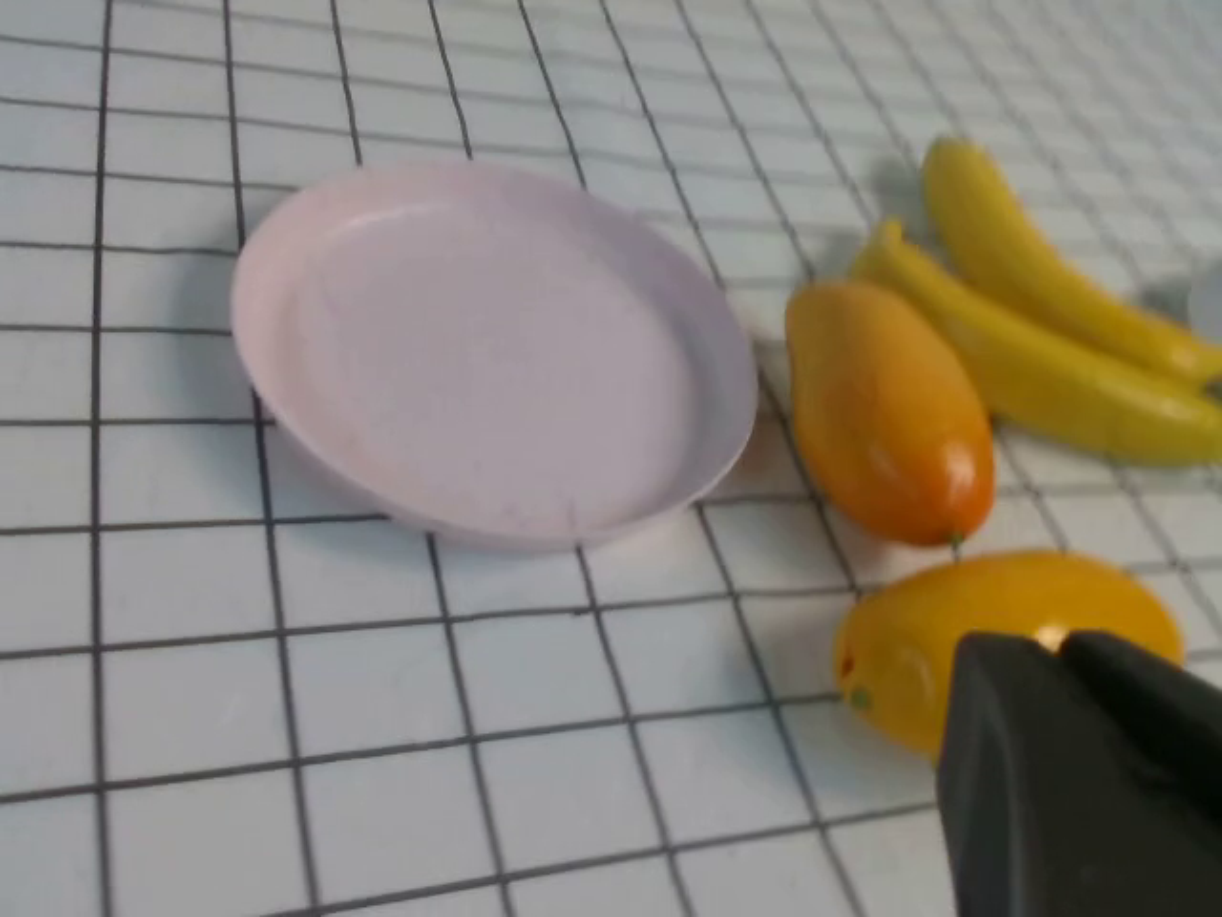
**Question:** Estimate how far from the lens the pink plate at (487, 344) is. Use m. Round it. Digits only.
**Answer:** 0.40

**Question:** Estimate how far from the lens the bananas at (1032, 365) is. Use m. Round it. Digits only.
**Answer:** 0.43

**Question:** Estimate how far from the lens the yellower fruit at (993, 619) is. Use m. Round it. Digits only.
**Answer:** 0.32

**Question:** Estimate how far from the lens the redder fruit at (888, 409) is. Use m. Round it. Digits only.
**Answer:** 0.36

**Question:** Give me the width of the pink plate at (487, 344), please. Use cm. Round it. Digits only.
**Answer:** 18

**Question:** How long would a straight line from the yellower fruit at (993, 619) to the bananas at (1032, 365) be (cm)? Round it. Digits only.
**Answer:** 15

